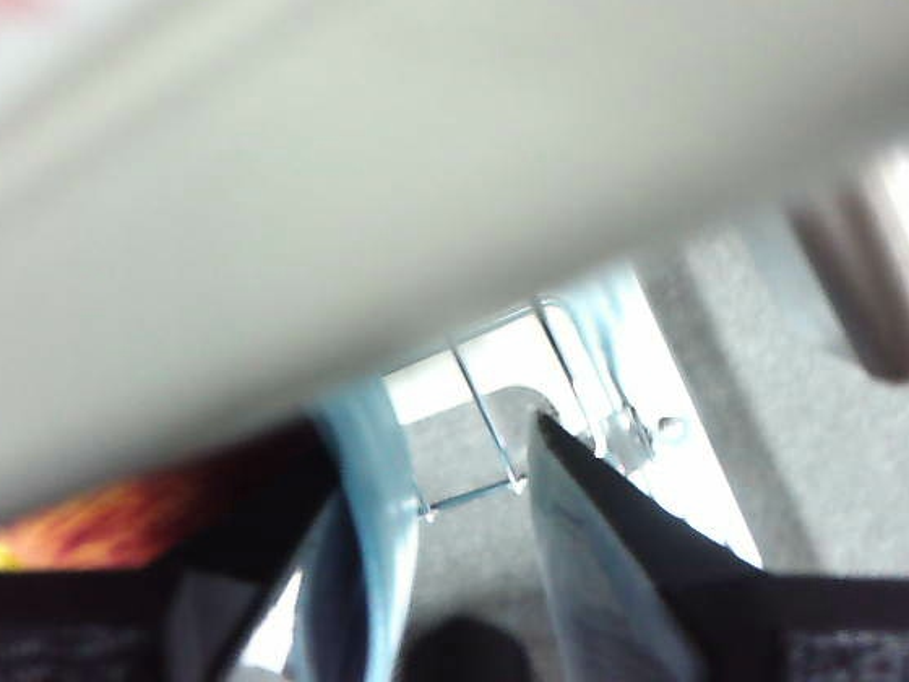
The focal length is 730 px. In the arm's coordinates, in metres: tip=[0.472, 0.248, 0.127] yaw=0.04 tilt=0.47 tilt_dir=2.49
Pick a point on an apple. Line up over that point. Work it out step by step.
Apple: pixel (104, 526)
Where the gripper would land: (574, 350)
Offset right in the image ~ -0.042 m
Offset up in the image ~ -0.009 m
Image right, in the arm's axes = (cos(yaw), sin(yaw)) = (cos(0.04), sin(0.04)) = (0.999, 0.040)
Image up, in the arm's axes = (-sin(yaw), cos(yaw)) = (-0.040, 0.999)
Move = offset right * image right + offset up * image up = -0.042 * (0.999, 0.040) + (-0.009) * (-0.040, 0.999) = (-0.042, -0.011) m
New position = tip + move = (0.472, 0.248) + (-0.042, -0.011) = (0.430, 0.237) m
Distance to move = sqrt((-0.042)**2 + (-0.011)**2) = 0.043 m
Already lined up (within 0.02 m)? 0.043 >= 0.02, so no
